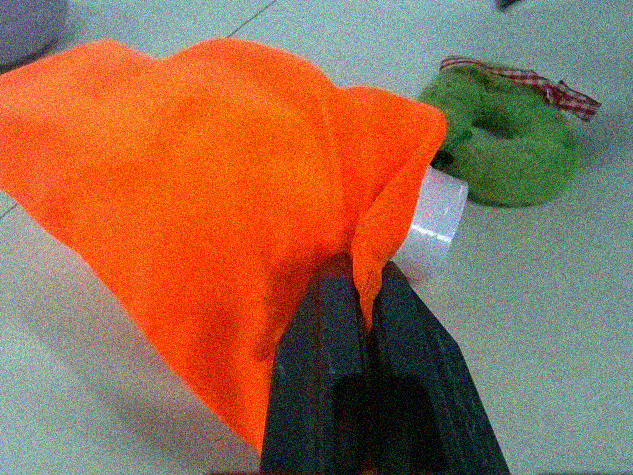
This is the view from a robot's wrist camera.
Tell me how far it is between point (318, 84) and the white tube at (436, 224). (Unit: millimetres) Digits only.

60

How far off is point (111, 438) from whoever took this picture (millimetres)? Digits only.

112

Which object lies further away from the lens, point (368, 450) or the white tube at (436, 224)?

white tube at (436, 224)

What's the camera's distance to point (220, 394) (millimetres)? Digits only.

95

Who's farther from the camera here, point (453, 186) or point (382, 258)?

point (453, 186)

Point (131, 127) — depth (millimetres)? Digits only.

126

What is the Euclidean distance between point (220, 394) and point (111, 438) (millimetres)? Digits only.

45

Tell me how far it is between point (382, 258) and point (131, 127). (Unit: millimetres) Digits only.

96

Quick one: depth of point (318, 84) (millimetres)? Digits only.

128

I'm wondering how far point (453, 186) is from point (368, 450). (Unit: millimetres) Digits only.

83

